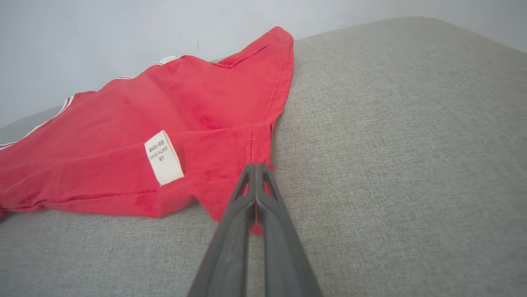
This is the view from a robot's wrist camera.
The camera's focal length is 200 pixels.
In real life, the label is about 1.3 in long.
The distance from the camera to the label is 5.6 in.
